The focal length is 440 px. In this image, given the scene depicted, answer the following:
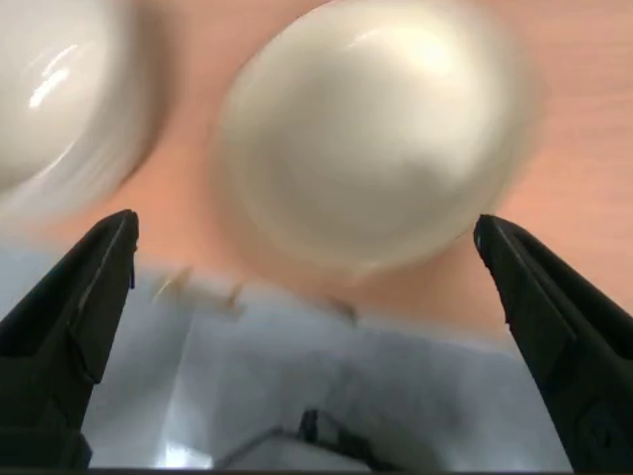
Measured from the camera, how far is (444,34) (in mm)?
226

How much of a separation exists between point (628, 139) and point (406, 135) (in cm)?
10.1

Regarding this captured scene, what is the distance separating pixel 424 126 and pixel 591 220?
9.1 cm

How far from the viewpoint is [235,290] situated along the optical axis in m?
0.241

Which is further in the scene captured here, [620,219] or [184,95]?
[184,95]

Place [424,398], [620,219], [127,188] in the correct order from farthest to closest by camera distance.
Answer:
[424,398], [127,188], [620,219]

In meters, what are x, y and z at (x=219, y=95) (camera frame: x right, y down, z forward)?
(-0.064, -0.094, 0.285)

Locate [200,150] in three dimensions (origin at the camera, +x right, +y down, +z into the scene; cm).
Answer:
(-7.5, -5.6, 27.8)

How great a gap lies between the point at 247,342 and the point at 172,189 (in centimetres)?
80.6

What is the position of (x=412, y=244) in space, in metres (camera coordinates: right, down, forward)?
(0.046, 0.004, 0.219)

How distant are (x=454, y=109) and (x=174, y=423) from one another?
105.9 centimetres

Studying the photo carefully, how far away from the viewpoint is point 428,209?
0.747 ft

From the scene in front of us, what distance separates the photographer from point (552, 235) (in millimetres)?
212

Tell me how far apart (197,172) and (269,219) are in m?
0.069

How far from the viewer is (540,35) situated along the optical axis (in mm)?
247

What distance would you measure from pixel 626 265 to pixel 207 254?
20.5 centimetres

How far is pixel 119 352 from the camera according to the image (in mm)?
819

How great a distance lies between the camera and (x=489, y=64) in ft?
0.716

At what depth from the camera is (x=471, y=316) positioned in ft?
0.678

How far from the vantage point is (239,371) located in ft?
3.371

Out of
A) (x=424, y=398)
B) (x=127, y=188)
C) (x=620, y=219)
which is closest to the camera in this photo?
(x=620, y=219)

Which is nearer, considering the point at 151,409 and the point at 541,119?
the point at 541,119
